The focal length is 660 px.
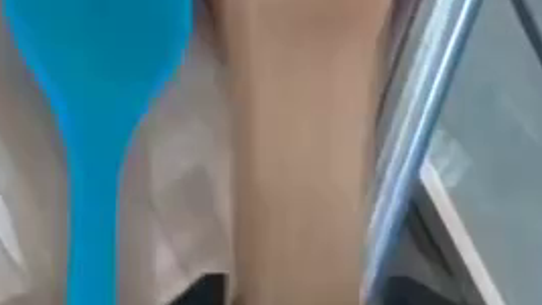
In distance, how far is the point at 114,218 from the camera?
0.151 m

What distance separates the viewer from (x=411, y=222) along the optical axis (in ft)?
0.644

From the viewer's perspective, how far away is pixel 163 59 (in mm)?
159

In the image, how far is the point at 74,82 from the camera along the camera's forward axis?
149 mm

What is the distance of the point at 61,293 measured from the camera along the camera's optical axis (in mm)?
149

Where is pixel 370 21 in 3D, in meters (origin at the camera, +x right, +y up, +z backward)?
(0.013, 0.017, -0.089)

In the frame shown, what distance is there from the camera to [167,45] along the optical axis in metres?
0.160

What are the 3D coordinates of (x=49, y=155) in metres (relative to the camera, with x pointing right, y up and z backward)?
(-0.052, -0.001, -0.155)

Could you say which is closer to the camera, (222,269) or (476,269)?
(222,269)

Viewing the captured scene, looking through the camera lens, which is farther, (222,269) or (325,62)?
(222,269)

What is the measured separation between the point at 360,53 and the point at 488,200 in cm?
15.1

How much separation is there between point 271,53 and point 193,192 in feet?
0.299

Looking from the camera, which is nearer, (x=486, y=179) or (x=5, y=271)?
(x=5, y=271)

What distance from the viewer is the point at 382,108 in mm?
103

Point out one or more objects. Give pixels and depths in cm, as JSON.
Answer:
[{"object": "blue spoon", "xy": [94, 5], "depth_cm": 15.1}, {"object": "wooden utensil", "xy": [295, 127], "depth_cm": 8.9}]

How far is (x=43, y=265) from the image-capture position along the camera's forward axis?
0.149 meters

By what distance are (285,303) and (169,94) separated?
3.66 inches

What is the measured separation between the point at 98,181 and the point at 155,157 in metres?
0.022
